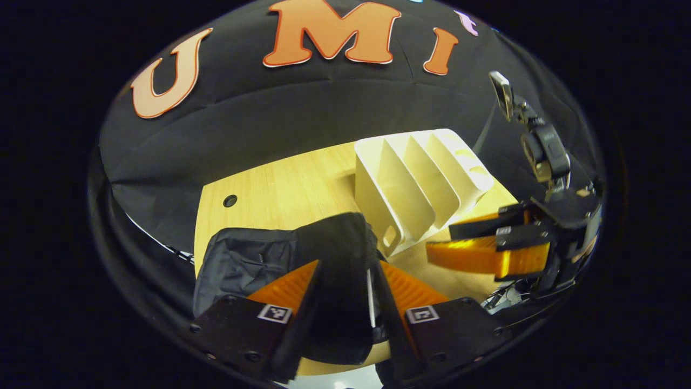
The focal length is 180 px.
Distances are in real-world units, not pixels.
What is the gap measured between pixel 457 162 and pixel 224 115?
64.9 centimetres

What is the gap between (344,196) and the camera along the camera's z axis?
1.620 feet

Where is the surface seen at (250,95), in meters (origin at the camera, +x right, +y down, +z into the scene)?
(-0.256, -0.311, 0.332)

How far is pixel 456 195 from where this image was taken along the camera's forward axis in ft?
1.03

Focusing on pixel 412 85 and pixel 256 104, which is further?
pixel 412 85

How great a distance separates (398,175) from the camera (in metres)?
0.39

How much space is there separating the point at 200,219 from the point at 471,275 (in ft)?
2.80

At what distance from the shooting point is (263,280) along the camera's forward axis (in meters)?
0.26

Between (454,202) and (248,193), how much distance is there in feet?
1.91

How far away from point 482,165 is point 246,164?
76.1 cm

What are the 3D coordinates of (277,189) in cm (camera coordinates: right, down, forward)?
(-21.3, -3.1, 50.7)

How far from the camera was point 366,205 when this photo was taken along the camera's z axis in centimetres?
40.6

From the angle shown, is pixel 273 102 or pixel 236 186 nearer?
pixel 273 102

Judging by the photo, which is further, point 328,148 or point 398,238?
point 328,148

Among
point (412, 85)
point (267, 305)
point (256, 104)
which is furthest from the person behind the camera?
point (412, 85)

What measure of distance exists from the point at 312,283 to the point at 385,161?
37.5cm

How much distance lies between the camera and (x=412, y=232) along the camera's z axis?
0.40 m

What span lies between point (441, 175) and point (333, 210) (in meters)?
0.29

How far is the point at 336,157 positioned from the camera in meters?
0.60

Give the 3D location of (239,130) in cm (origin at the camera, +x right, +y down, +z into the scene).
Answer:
(-31.9, -23.2, 41.2)

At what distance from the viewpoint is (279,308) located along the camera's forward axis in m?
0.07

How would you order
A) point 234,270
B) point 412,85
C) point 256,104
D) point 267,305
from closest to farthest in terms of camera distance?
point 267,305 → point 234,270 → point 256,104 → point 412,85

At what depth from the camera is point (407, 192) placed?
0.37 m
